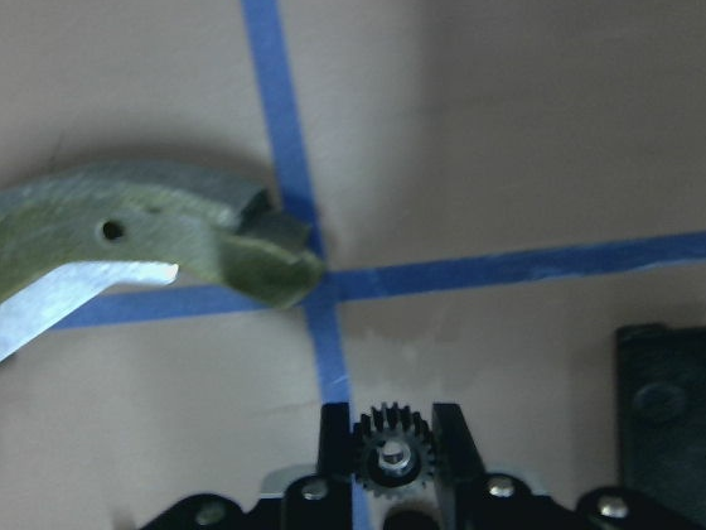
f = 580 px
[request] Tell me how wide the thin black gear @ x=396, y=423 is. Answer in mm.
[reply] The thin black gear @ x=396, y=423: about 18 mm.
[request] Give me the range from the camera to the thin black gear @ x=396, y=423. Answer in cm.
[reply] The depth is 14 cm.
